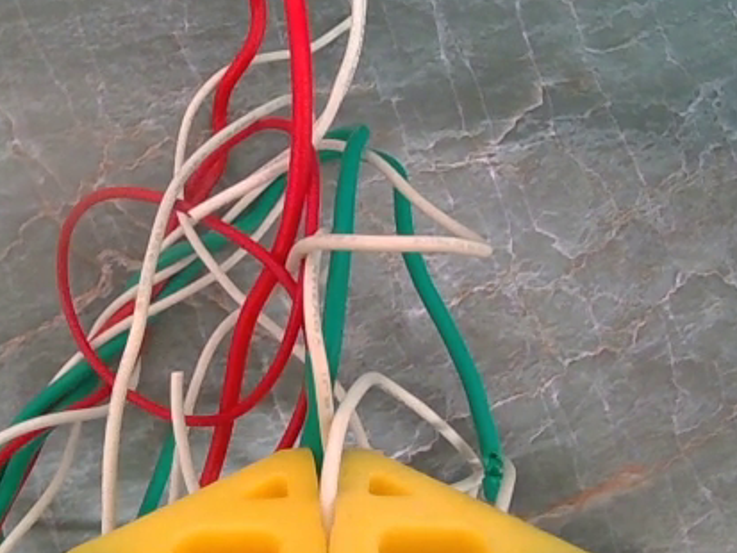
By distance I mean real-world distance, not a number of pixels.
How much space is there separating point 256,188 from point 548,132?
0.07 metres

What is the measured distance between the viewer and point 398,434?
0.16 metres

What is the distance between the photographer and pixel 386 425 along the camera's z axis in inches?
6.20

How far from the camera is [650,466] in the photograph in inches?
7.02

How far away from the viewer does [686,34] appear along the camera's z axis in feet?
0.58

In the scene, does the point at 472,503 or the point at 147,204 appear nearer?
the point at 472,503

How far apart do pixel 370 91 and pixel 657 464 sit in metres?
0.11

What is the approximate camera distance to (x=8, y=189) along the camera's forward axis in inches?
5.21

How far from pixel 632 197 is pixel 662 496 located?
0.07m

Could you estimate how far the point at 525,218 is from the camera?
0.17 metres

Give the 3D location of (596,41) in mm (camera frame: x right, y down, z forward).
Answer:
(55, -57, 170)

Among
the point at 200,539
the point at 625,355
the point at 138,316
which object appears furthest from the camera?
the point at 625,355

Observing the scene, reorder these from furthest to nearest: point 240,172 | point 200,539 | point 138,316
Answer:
point 240,172 → point 138,316 → point 200,539

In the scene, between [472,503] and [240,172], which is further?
[240,172]

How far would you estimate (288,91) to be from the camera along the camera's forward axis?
14.8 centimetres

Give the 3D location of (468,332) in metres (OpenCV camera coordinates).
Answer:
(0.022, 0.013, 0.163)

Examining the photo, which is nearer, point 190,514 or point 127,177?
point 190,514

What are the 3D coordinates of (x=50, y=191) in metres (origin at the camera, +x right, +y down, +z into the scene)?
(-0.063, -0.017, 0.135)

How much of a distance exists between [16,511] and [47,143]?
2.87 inches

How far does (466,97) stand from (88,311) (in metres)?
0.10

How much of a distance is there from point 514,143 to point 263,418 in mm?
84

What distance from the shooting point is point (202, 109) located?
143 mm

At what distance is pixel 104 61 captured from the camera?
0.14m
